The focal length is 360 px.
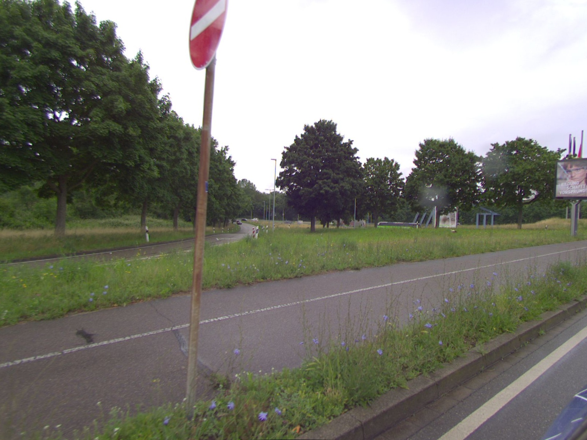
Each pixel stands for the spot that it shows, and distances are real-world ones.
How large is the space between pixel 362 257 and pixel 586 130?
308ft

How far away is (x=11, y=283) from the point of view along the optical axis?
6.33 meters

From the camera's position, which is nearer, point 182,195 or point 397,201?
point 182,195

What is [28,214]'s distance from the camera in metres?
51.2

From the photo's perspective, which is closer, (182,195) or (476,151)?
(182,195)

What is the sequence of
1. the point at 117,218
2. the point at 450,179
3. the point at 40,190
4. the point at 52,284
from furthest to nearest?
the point at 117,218 > the point at 450,179 > the point at 40,190 > the point at 52,284

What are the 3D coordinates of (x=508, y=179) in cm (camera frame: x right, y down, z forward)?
(2828, -511, 4775)

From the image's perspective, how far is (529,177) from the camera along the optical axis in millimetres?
46284

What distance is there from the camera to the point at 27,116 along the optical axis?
51.7 feet

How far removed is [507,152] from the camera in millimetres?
51077

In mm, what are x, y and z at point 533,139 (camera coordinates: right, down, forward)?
(32922, -10632, 49833)

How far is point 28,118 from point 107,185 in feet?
50.4

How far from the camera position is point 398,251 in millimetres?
11870

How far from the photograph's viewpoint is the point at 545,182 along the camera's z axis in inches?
1798

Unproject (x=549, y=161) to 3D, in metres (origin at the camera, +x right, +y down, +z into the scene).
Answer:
(32.15, -7.10, 45.62)

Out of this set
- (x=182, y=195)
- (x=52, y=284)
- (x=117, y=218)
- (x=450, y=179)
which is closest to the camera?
(x=52, y=284)

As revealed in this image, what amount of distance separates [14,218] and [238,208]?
39.8 metres

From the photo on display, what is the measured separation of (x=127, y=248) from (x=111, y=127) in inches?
265

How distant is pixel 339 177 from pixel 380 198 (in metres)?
23.5

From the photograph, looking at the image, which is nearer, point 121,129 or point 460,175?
point 121,129

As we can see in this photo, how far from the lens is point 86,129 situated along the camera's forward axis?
17.4m

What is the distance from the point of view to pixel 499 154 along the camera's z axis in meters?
51.4

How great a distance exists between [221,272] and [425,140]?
183ft
